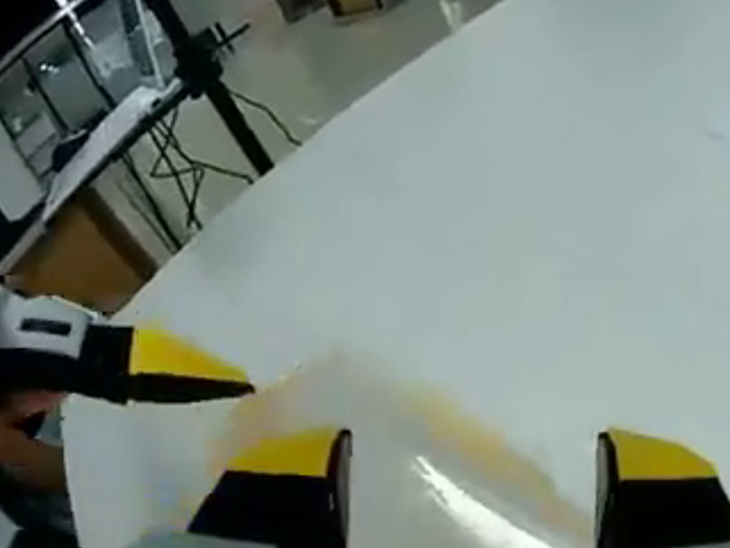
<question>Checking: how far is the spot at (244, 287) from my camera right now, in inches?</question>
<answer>Roughly 17.0 in.</answer>
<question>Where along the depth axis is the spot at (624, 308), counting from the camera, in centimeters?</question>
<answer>Roughly 23.1 cm.</answer>
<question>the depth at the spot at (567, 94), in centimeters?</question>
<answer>Roughly 39.2 cm.</answer>
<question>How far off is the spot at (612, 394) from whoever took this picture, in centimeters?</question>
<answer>Roughly 20.5 cm.</answer>
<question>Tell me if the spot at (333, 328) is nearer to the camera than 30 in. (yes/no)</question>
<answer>Yes.</answer>
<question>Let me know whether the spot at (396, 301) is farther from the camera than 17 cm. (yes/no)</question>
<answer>Yes.</answer>
